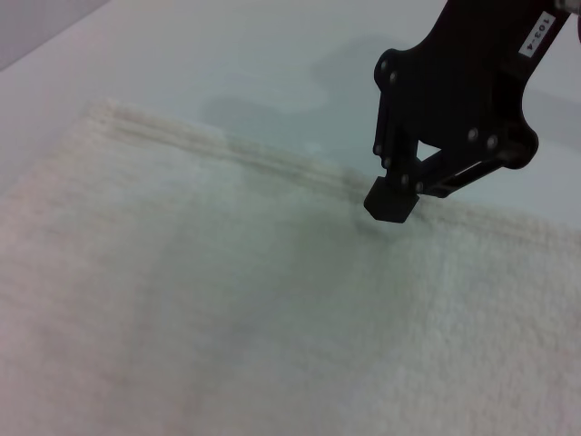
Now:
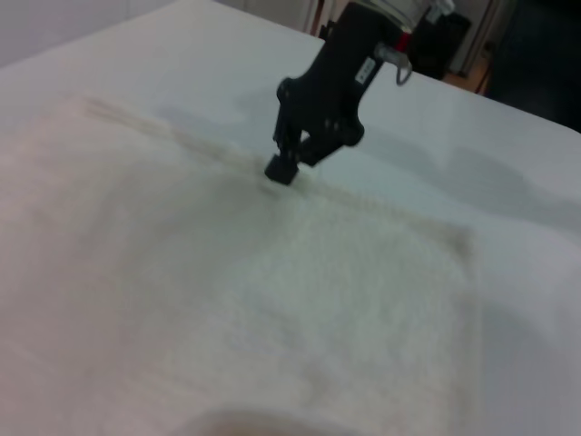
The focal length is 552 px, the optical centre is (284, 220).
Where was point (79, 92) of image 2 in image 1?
[99, 96]
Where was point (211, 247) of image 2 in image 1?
[302, 359]
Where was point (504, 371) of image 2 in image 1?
out of view
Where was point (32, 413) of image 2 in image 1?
out of view
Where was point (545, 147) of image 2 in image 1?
out of view
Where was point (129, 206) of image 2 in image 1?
[174, 294]
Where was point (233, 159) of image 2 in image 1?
[317, 180]
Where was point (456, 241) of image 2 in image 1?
out of view
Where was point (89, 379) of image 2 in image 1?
out of view
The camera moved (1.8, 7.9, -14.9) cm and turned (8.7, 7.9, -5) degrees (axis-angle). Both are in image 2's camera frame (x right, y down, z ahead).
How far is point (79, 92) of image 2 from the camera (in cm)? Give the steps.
Match in image 1: (99, 96)
Lens distortion: small
Corrected for the turn = (99, 96) rotated by (-8.7, -7.9, 5) degrees = (24, 158)
Shift in y = 158 - 92 = 66 px
Pixels from centre = 158 - 220 = -62 px
Depth = (focal length * move down - pixels from centre * move ahead) / shift = (552 * 7.9 - (-62) * (-14.9)) / 66 = (4360.8 - 923.8) / 66 = 3437 / 66 = 52.1 cm
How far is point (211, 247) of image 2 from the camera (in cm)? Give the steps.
Match in image 1: (302, 359)
Lens distortion: small
Corrected for the turn = (302, 359) rotated by (-8.7, -7.9, 5) degrees = (208, 451)
Shift in y = 451 - 247 = 204 px
Pixels from centre = 451 - 220 = 231 px
Depth = (focal length * move down - pixels from centre * move ahead) / shift = (552 * 7.9 - 231 * (-14.9)) / 204 = (4360.8 - (-3441.9)) / 204 = 7802.7 / 204 = 38.2 cm
